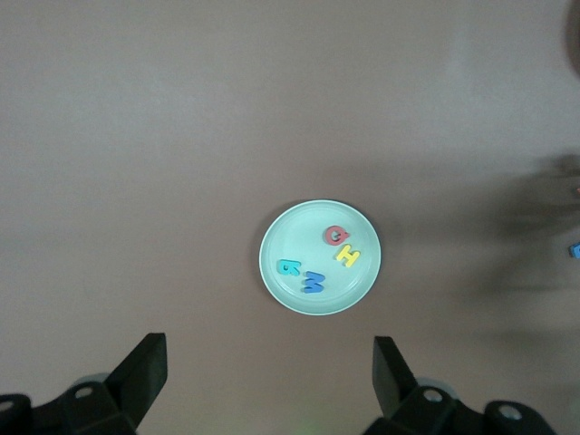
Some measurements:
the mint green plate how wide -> 19.9 centimeters
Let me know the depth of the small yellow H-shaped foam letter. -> 59.1 centimeters
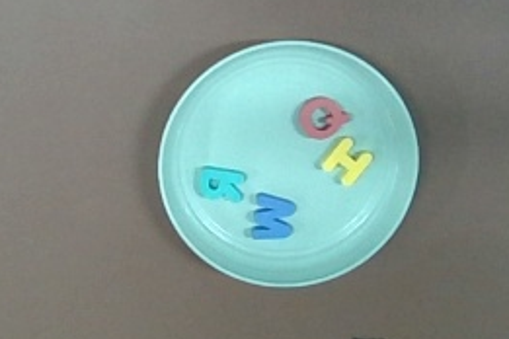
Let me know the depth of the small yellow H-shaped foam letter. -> 59.5 centimeters
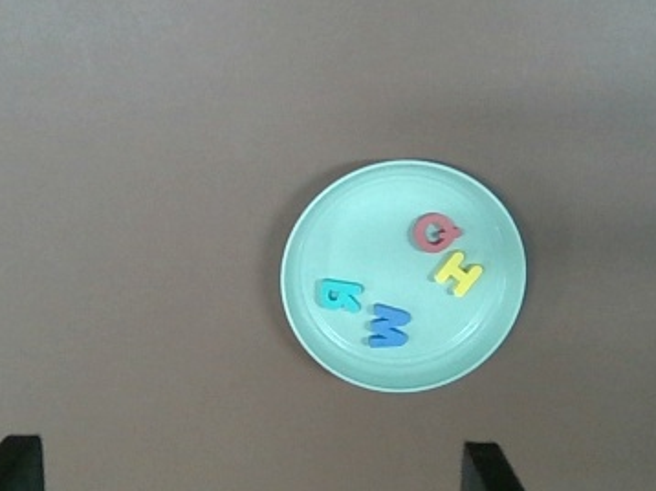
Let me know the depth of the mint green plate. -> 59.8 centimeters
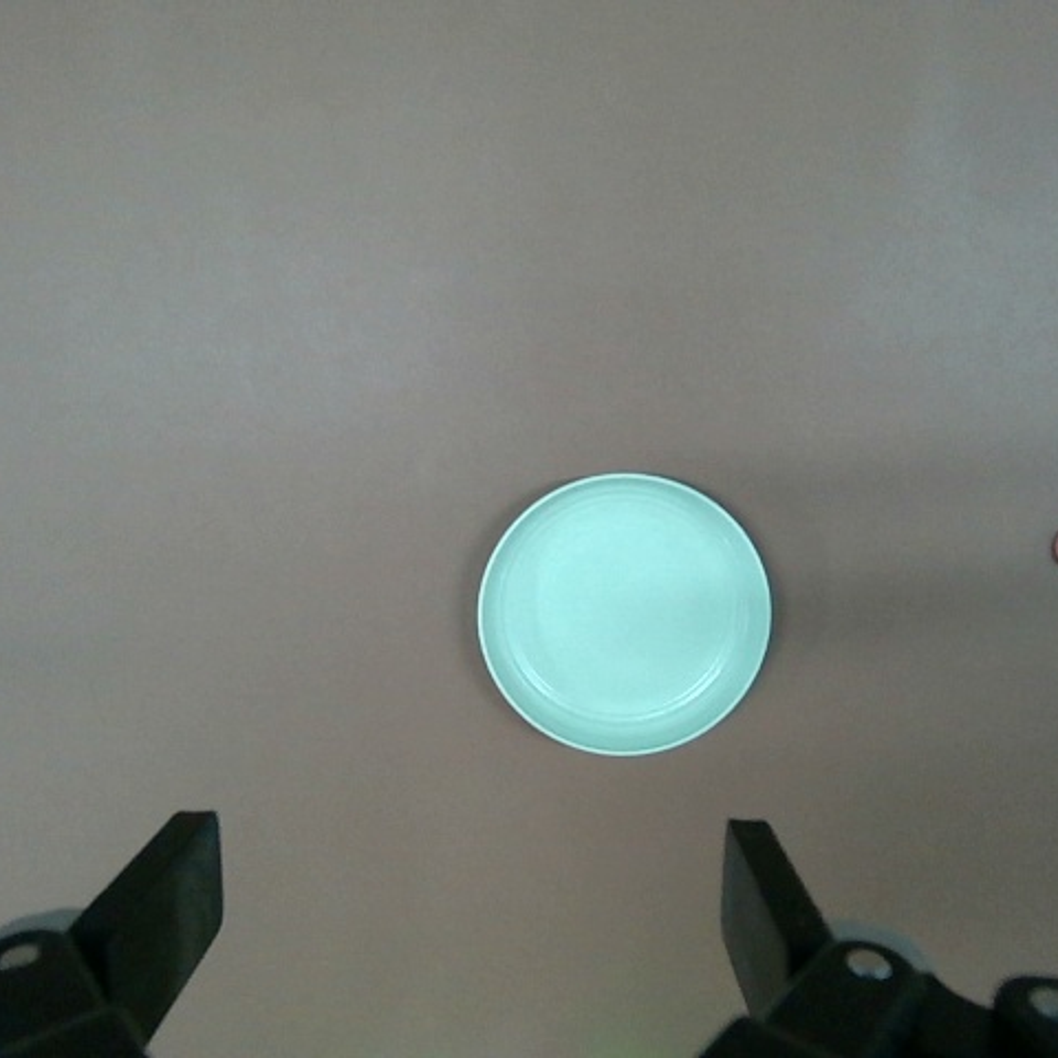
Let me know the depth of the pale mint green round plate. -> 60.4 centimeters
